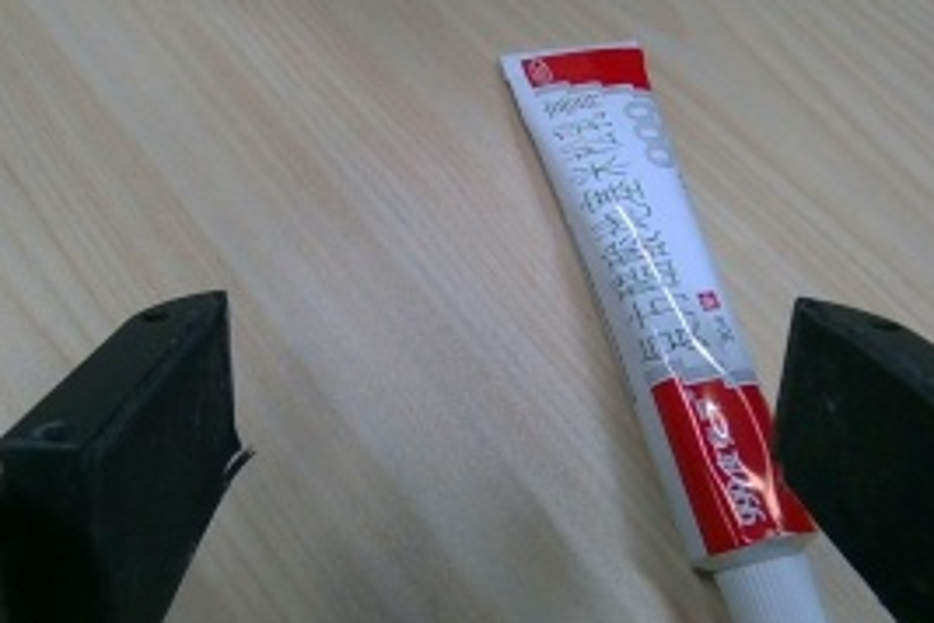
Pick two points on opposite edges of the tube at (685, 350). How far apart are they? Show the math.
Real size ≈ 2.2 cm
Edges: (626, 373), (737, 331)
Apparent size = √((737 - 626)² + (373 - 331)²) = 119 px
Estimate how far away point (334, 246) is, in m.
0.155
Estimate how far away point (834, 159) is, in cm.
19.1
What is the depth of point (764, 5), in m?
0.213
